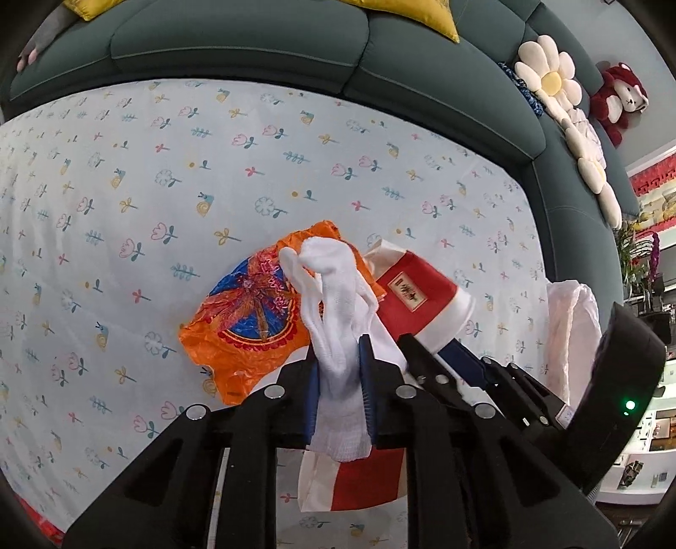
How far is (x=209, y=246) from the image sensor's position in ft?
0.590

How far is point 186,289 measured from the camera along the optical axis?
0.167m

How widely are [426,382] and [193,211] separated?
20.5 cm

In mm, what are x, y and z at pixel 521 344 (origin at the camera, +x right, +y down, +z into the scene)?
(231, 88, 261)

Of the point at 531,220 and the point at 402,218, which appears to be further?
the point at 531,220

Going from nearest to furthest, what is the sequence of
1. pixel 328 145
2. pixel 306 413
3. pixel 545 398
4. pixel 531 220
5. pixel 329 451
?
pixel 306 413
pixel 329 451
pixel 545 398
pixel 328 145
pixel 531 220

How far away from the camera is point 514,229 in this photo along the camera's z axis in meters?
0.303

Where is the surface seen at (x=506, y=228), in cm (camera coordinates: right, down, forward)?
(22.8, -6.3, 29.6)

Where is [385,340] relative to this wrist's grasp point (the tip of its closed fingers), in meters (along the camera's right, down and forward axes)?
(0.026, 0.001, 0.007)

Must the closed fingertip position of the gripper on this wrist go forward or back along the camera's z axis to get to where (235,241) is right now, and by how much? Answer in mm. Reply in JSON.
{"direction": "forward", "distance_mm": 57}

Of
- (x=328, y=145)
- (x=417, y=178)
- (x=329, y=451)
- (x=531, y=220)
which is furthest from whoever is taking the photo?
(x=531, y=220)

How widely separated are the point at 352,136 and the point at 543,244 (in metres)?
0.747

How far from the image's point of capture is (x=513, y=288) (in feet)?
0.900

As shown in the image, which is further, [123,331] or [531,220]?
[531,220]

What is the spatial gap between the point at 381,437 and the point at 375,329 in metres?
0.076

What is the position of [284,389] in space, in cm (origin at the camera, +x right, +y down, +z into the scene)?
(-1.8, 3.8, 8.0)

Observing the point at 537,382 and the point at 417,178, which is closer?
the point at 537,382

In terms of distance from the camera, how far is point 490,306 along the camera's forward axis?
25.3cm

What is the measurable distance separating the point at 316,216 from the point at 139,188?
0.162m

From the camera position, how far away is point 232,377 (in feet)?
0.453

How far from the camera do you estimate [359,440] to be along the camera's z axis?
99mm

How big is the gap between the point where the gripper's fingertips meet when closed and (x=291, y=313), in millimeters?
32

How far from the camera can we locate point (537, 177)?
65.6 centimetres

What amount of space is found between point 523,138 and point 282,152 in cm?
84.4

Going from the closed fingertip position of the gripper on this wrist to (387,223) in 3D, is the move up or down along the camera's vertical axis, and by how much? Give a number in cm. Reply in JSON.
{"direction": "up", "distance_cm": 8.2}

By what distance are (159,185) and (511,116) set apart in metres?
0.900

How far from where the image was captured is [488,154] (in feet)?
2.441
